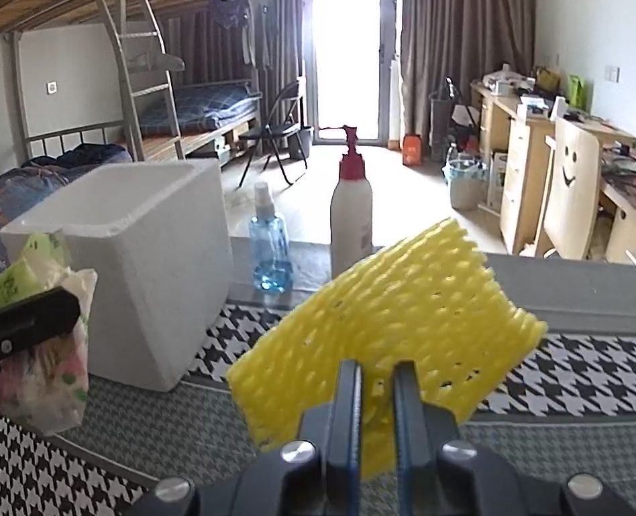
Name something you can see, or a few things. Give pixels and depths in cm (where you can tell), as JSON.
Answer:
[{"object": "bunk bed", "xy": [41, 32]}, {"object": "yellow foam net sleeve", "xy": [403, 320]}, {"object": "pack", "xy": [47, 347], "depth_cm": 13.9}]

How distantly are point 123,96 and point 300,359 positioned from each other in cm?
195.1

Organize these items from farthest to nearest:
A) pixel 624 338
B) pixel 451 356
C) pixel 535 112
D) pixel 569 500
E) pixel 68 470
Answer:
pixel 535 112, pixel 624 338, pixel 68 470, pixel 451 356, pixel 569 500

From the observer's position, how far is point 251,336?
0.413 metres

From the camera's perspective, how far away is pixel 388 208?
2.583m

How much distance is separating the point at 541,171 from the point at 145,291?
5.766 feet

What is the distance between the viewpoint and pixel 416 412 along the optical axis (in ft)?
0.284

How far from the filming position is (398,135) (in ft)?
12.305

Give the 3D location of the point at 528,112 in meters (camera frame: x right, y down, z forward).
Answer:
(0.921, -0.665, 1.580)

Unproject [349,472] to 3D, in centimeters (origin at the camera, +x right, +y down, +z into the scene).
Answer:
(0.5, 4.0, 7.0)

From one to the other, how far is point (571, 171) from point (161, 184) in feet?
3.487

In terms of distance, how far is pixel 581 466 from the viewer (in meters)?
0.237

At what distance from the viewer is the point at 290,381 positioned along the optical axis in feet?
0.428

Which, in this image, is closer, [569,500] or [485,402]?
[569,500]

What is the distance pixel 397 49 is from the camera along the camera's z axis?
3.385 meters

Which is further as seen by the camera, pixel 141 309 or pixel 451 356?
pixel 141 309

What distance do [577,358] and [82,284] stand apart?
412mm

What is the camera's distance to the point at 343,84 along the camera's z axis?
3677mm
